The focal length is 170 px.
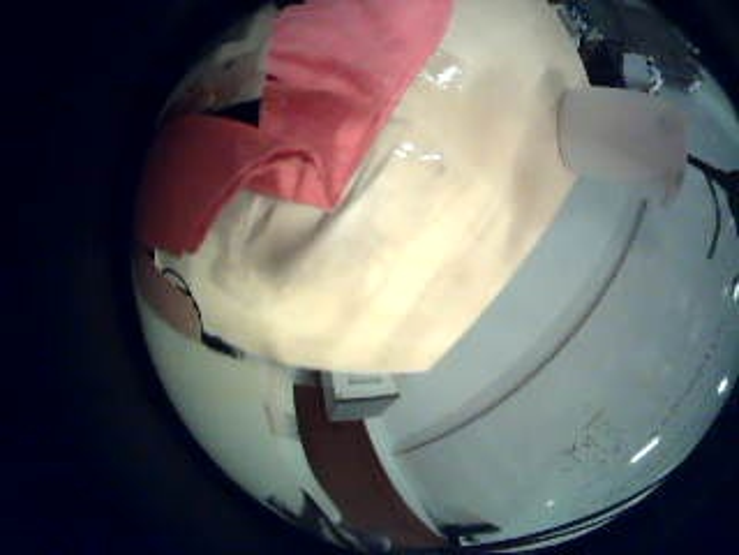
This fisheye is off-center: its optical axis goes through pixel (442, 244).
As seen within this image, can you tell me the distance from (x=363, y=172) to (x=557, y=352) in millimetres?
811

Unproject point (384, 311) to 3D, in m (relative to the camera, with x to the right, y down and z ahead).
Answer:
(-0.080, 0.090, 0.219)

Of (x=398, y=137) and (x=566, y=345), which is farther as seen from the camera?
(x=566, y=345)

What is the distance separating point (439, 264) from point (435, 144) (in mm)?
145

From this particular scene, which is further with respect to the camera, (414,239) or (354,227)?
(414,239)

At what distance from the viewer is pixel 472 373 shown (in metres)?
0.707

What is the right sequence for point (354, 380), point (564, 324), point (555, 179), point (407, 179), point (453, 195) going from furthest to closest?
point (354, 380) > point (564, 324) > point (555, 179) > point (453, 195) > point (407, 179)

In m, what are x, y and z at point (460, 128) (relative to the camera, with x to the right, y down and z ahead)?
(0.018, -0.119, 0.157)

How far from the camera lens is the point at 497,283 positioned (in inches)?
12.73

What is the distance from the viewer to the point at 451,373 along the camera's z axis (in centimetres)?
77.1

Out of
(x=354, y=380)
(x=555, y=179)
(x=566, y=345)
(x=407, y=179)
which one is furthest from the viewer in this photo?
(x=354, y=380)

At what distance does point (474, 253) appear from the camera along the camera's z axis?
25.1 centimetres

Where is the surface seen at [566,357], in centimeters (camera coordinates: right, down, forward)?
(46.6, 42.6, 48.7)

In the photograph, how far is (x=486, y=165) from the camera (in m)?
0.192

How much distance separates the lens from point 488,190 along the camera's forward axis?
0.692ft

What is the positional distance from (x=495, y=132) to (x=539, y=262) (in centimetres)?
68.3

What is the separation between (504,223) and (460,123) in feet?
0.508

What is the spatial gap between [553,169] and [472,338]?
795 mm

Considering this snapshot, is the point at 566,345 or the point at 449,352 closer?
the point at 566,345

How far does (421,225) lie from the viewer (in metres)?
0.189

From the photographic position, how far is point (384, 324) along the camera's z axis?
0.757 feet

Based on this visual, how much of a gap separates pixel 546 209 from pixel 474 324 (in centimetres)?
68.8

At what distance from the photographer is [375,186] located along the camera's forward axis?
5.76 inches
